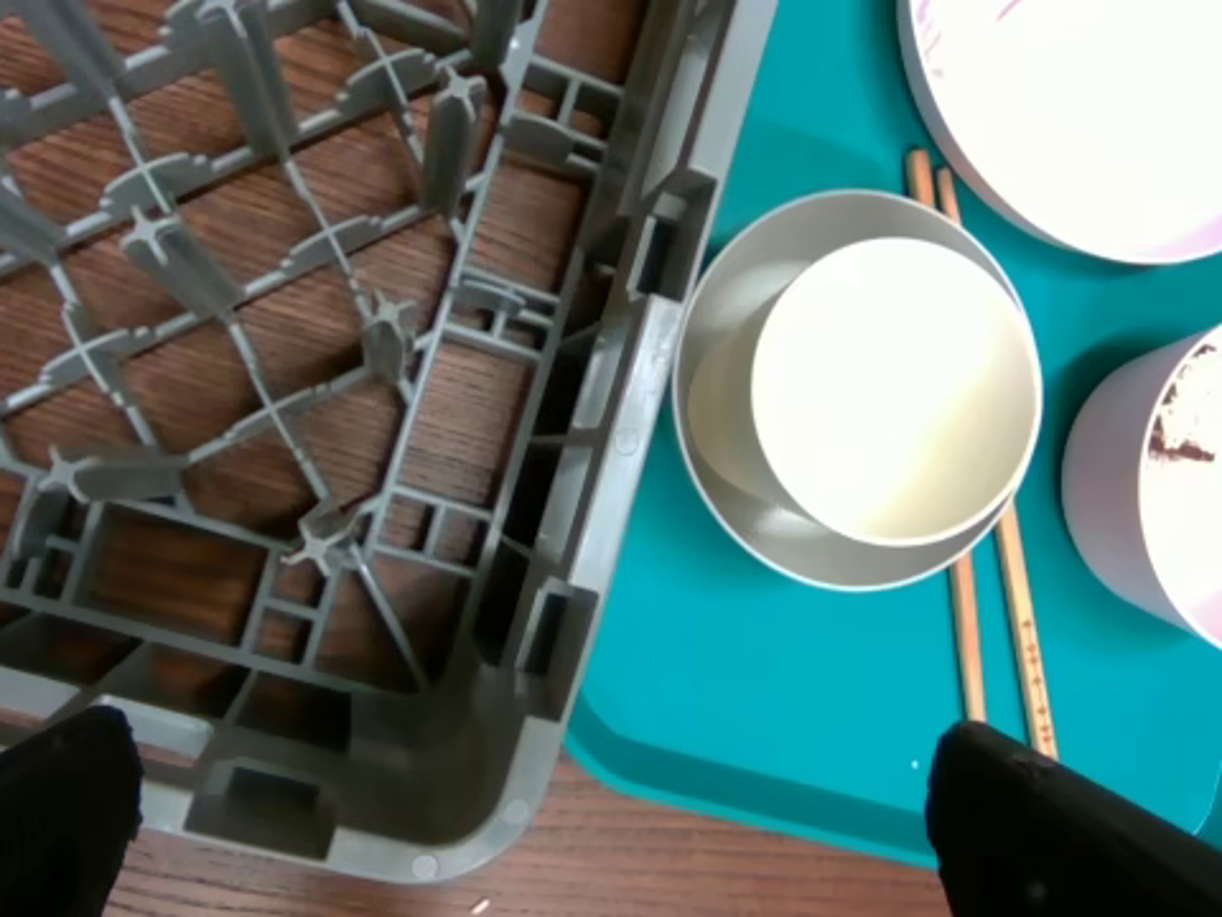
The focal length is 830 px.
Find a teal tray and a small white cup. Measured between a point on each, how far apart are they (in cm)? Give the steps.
Teal tray: at (770, 696), depth ≈ 29.1 cm
Small white cup: at (866, 396), depth ≈ 20.5 cm
Difference across the image ≈ 9.9 cm
Depth difference = 29.1 - 20.5 = 8.6 cm
Distance = √(difference across the image² + depth difference²) = √(9.9² + 8.6²) = 13.1 cm
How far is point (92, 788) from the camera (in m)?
0.086
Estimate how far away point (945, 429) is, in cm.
20.8
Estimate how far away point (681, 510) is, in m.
0.285
